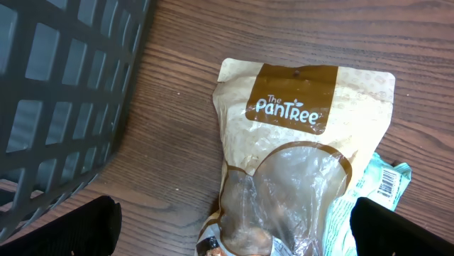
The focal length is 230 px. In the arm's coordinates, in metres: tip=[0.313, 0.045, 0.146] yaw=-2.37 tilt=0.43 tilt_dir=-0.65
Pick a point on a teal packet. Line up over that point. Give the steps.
Teal packet: at (381, 184)
Going straight down, the gripper lands at: (234, 163)
Error right in the image ≈ 0.138 m
Error up in the image ≈ -0.020 m
Image right, in the arm's axes = (cos(yaw), sin(yaw)) = (cos(-2.37), sin(-2.37)) = (-0.717, -0.697)
Image up, in the arm's axes = (-sin(yaw), cos(yaw)) = (0.697, -0.717)
Move = error right * image right + error up * image up = 0.138 * (-0.717, -0.697) + (-0.020) * (0.697, -0.717) = (-0.113, -0.082) m
New position = tip + move = (0.313, 0.045) + (-0.113, -0.082) = (0.200, -0.037) m
Length of the move = sqrt((-0.113)^2 + (-0.082)^2) = 0.140 m
Lined up to begin with (within 0.02 m)? 0.140 >= 0.02, so no
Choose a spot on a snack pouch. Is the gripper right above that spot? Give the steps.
Snack pouch: at (305, 114)
Going straight down, the gripper lands at: (234, 163)
Error right in the image ≈ 0.059 m
Error up in the image ≈ 0.043 m
Image right, in the arm's axes = (cos(yaw), sin(yaw)) = (cos(-2.37), sin(-2.37)) = (-0.717, -0.697)
Image up, in the arm's axes = (-sin(yaw), cos(yaw)) = (0.697, -0.717)
Move = error right * image right + error up * image up = 0.059 * (-0.717, -0.697) + 0.043 * (0.697, -0.717) = (-0.012, -0.072) m
New position = tip + move = (0.313, 0.045) + (-0.012, -0.072) = (0.301, -0.027) m
Length of the move = sqrt((-0.012)^2 + (-0.072)^2) = 0.073 m
Lined up (within 0.02 m)? 0.073 >= 0.02, so no
